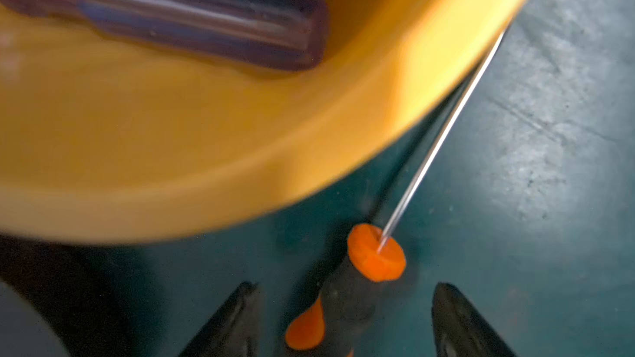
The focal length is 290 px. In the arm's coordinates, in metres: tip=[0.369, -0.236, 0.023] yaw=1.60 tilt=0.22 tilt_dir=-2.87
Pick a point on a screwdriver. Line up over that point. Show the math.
Screwdriver: pixel (342, 310)
Where the gripper would land: (351, 300)
Error right in the picture ≈ -0.002 m
Error up in the picture ≈ 0.002 m
Picture right, in the arm's axes = (cos(yaw), sin(yaw)) = (cos(1.60), sin(1.60)) = (-0.029, 1.000)
Picture up, in the arm's axes = (-sin(yaw), cos(yaw)) = (-1.000, -0.029)
Move = error right × picture right + error up × picture up = -0.002 × (-0.029, 1.000) + 0.002 × (-1.000, -0.029) = (-0.002, -0.002) m
New position = tip + move = (0.369, -0.236) + (-0.002, -0.002) = (0.367, -0.238) m
Length of the move = √((-0.002)² + (-0.002)²) = 0.003 m
Lined up before the move (within 0.02 m)? 0.003 < 0.02, so yes
